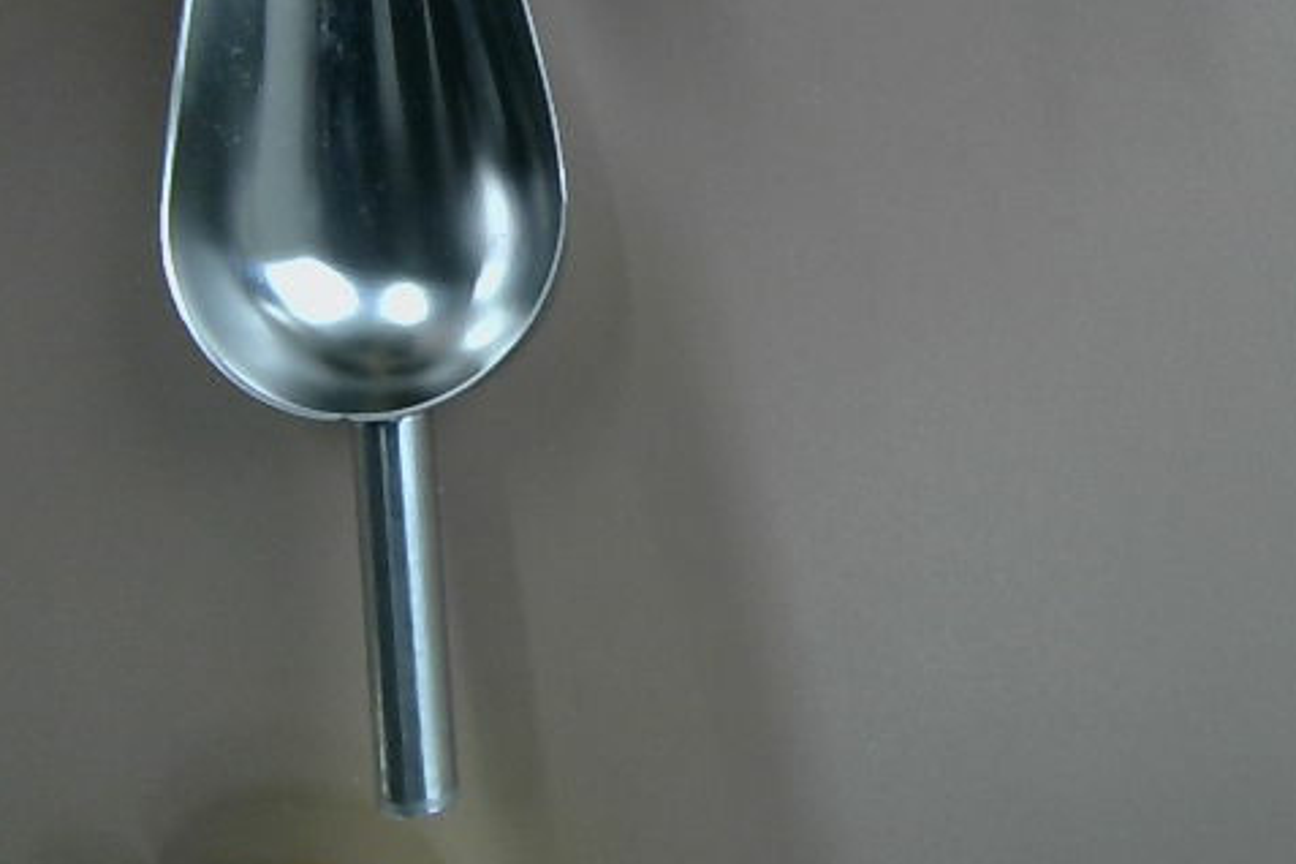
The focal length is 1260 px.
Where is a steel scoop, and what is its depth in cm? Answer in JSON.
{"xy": [373, 169], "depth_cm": 30.5}
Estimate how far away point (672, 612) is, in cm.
34.4
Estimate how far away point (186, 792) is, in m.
0.363
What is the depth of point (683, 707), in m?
0.348
